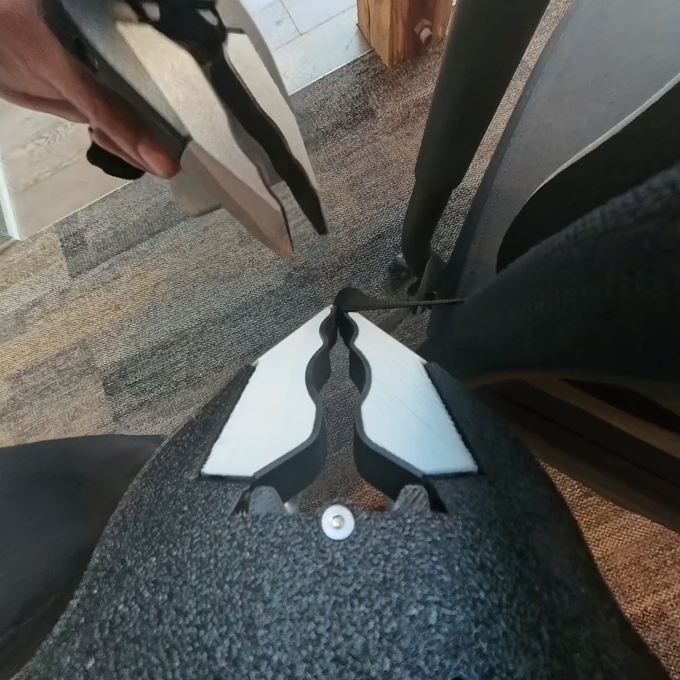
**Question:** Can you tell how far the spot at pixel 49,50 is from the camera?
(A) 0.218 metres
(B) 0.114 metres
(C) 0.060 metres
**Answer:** B

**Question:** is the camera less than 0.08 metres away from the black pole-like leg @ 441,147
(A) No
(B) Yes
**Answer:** A

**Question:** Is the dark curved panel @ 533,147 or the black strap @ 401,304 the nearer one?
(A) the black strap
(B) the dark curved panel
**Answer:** A

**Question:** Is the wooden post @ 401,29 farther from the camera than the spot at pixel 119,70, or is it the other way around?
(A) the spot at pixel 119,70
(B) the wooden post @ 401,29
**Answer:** B

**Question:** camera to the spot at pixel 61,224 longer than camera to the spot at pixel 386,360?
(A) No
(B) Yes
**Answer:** B

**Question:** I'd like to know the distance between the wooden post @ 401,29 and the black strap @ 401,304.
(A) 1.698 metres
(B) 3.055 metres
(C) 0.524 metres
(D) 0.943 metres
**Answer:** D

